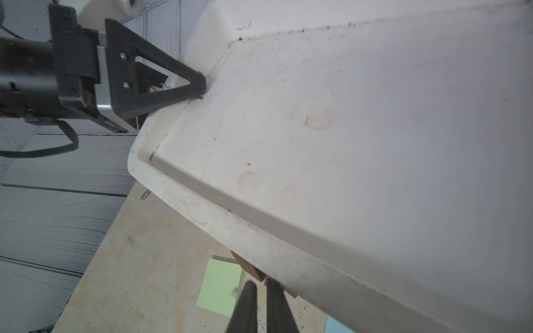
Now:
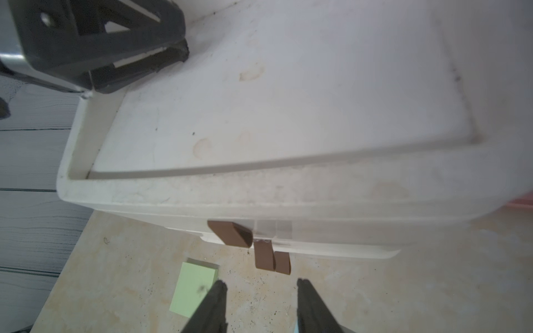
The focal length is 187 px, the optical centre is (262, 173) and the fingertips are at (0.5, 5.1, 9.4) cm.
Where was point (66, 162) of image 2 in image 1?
[139, 141]
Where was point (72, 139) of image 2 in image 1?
[148, 124]
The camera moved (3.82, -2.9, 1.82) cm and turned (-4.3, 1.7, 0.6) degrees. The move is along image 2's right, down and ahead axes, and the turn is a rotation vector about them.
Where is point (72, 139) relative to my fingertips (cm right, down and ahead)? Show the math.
In image 1: (148, 124)
Lens distortion: small
With the camera's turn undone = (148, 124) rotated by (4.3, -1.7, -0.6) degrees = (137, 109)
Shift in x = 137 − 72 = 65 px
Pixels from centre = 137 − 262 = -125 px
Depth = (focal length × move right − pixels from centre × move ahead) ÷ shift = (187 × 3.82 − (-125) × 1.82) ÷ 65 = (714.34 − (-227.5)) ÷ 65 = 941.84 ÷ 65 = 14.5 cm
Right of the camera ≈ -14.8 cm
Down from the camera ≈ -2.4 cm
Offset = (right, down, depth) − fingertips = (-14.8, -2.4, 14.5) − (0.5, 5.1, 9.4) = (-15.3, -7.5, 5.1) cm
Would the fingertips close on that exact spot? no
